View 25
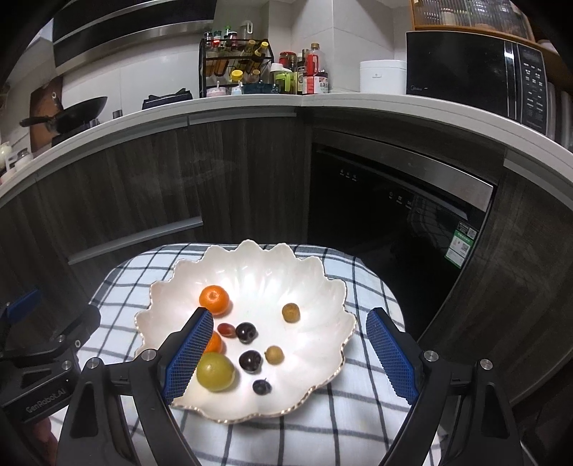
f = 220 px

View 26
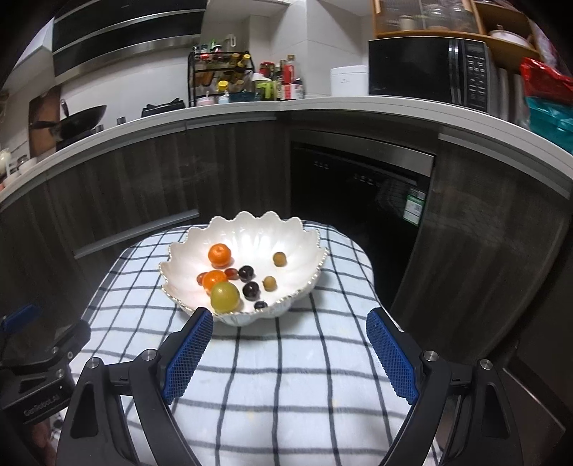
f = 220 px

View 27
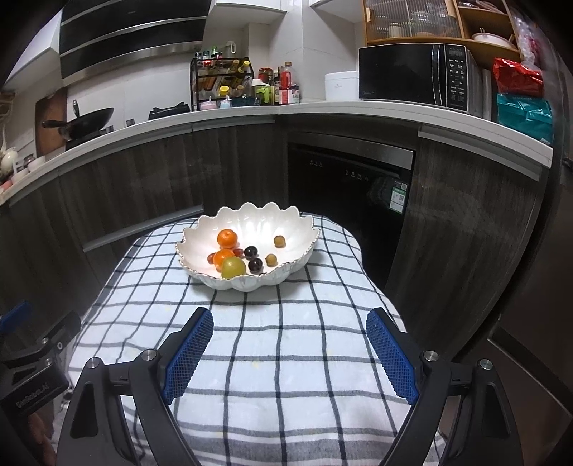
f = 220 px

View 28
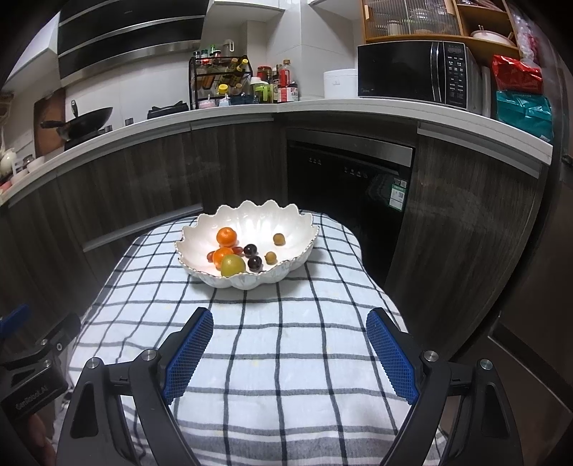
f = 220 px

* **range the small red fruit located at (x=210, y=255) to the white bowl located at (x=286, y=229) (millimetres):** 181
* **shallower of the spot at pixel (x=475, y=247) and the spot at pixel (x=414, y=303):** spot at pixel (x=475, y=247)
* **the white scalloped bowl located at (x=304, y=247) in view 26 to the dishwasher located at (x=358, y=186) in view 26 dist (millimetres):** 316
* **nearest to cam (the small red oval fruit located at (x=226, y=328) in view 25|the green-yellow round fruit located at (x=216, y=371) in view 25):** green-yellow round fruit
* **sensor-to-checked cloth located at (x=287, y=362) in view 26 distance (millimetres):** 260
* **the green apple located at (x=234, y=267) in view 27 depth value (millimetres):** 369
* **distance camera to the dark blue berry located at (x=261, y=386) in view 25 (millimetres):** 216
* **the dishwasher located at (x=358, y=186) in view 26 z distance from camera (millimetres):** 608
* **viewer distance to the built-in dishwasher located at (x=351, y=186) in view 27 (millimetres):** 680
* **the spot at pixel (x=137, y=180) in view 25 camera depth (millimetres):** 541
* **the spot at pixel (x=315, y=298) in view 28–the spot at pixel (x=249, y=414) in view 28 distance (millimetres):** 211
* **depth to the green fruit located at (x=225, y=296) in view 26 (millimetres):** 304
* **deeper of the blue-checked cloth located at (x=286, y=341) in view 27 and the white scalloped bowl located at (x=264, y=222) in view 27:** white scalloped bowl
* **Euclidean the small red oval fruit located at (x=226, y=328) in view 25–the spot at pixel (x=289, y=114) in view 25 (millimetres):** 679
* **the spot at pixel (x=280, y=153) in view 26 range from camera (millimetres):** 874
